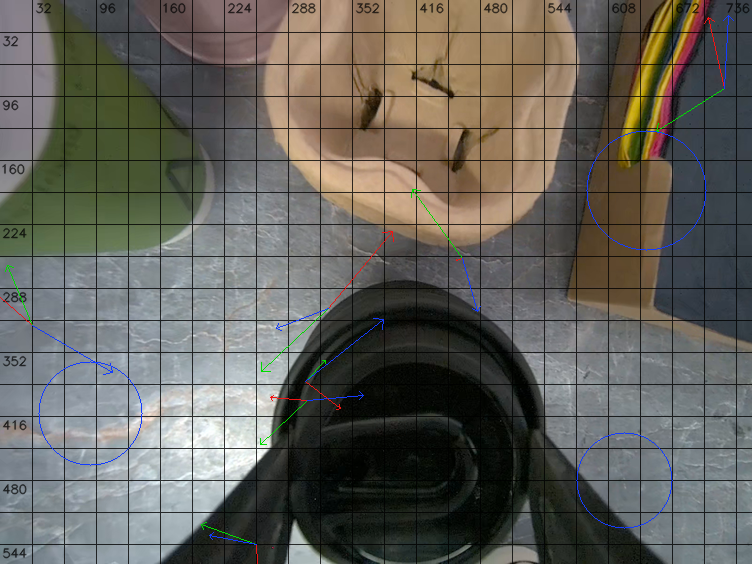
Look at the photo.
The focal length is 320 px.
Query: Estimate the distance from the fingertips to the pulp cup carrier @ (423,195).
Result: 7.7 centimeters.
